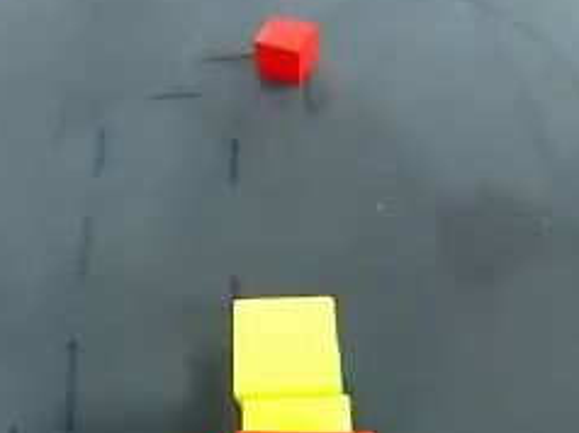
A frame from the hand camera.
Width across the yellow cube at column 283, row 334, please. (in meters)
0.030 m
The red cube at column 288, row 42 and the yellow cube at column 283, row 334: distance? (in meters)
0.212 m
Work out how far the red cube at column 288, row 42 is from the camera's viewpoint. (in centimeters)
29.2 cm
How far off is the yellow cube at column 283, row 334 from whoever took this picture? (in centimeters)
15.0 cm
